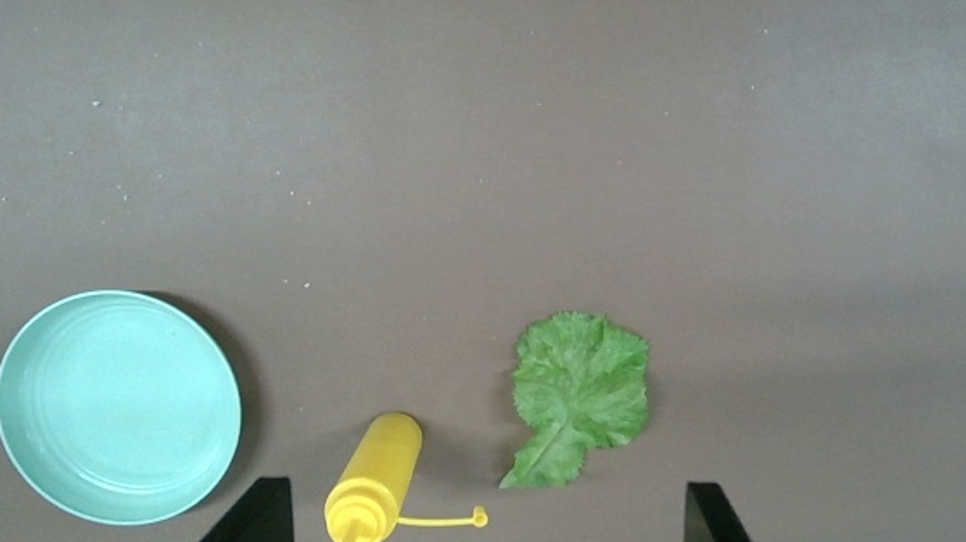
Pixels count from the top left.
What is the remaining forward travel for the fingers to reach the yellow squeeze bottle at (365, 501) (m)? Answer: about 0.248 m
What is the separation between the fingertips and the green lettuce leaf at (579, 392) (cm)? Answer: about 39.8 cm
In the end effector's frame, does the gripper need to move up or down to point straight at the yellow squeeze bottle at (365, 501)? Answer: down
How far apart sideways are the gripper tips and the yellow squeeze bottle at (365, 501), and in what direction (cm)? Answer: left: 9.8 cm
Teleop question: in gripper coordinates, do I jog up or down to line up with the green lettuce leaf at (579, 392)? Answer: down
